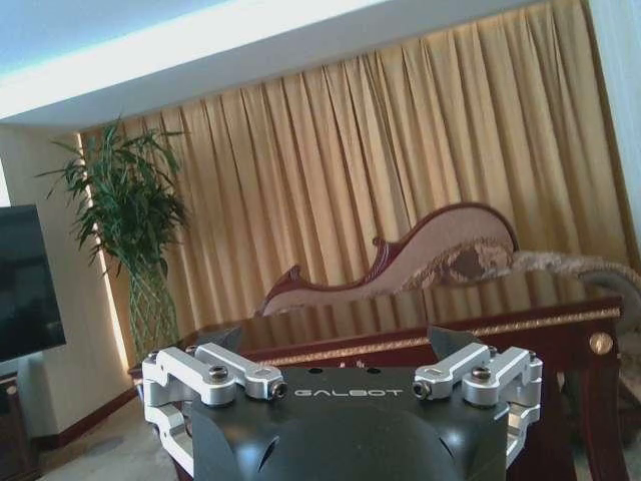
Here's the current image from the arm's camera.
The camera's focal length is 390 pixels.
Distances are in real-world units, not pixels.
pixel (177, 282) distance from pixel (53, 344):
101 centimeters
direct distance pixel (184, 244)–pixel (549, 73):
307 centimeters
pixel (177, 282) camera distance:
331 centimeters
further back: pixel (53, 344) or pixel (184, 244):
pixel (184, 244)
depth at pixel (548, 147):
277 centimeters
